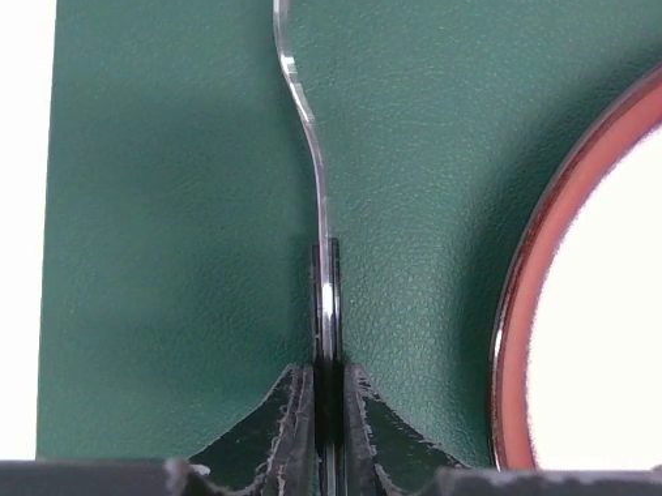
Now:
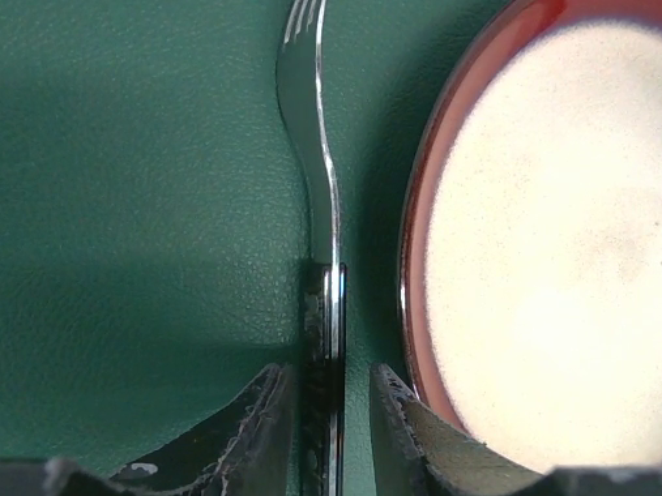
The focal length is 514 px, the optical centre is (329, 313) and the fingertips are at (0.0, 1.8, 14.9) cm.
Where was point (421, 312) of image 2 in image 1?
[517, 378]
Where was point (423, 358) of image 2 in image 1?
[511, 424]
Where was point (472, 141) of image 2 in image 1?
[603, 208]
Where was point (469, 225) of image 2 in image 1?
[591, 294]
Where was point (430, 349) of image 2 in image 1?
[524, 418]
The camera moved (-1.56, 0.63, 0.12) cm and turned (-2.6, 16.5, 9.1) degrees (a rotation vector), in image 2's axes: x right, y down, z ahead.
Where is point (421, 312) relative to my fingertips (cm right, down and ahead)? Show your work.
Same point in image 1: (517, 378)
Lens distortion: small
Without the rotation = (517, 378) rotated by (2.6, -16.5, -9.1) degrees = (367, 334)
Shift in x = 367 - 421 = -54 px
Pixels from centre = 367 - 329 = 38 px
Depth = (focal length * move right - pixels from centre * move ahead) / shift = (514 * (-1.56) - 38 * 0.12) / (-54) = (-801.84 - 4.56) / (-54) = -806.4 / (-54) = 14.9 cm
Right of the camera = (x - centre x) * depth / focal length = (421 - 329) * 14.9 / 514 = 2.7 cm
Down from the camera = (y - centre y) * depth / focal length = (312 - 313) * 14.9 / 514 = 0.0 cm
From the fingertips = (right, down, depth) - fingertips = (2.7, 0.0, 14.9) - (0.0, 1.8, 14.9) = (2.7, -1.8, 0.0) cm
Between the fingers? maybe
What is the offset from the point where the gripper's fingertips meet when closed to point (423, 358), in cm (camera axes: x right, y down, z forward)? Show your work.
Same point in image 1: (511, 424)
Lens distortion: small
Without the rotation = (511, 424) rotated by (2.6, -16.5, -9.1) degrees = (368, 377)
Shift in x = 368 - 423 = -55 px
Pixels from centre = 368 - 329 = 39 px
Depth = (focal length * move right - pixels from centre * move ahead) / shift = (514 * (-1.56) - 39 * 0.12) / (-55) = (-801.84 - 4.68) / (-55) = -806.52 / (-55) = 14.7 cm
Right of the camera = (x - centre x) * depth / focal length = (423 - 329) * 14.7 / 514 = 2.7 cm
Down from the camera = (y - centre y) * depth / focal length = (358 - 313) * 14.7 / 514 = 1.3 cm
From the fingertips = (right, down, depth) - fingertips = (2.7, 1.3, 14.7) - (0.0, 1.8, 14.9) = (2.7, -0.5, -0.2) cm
Between the fingers? maybe
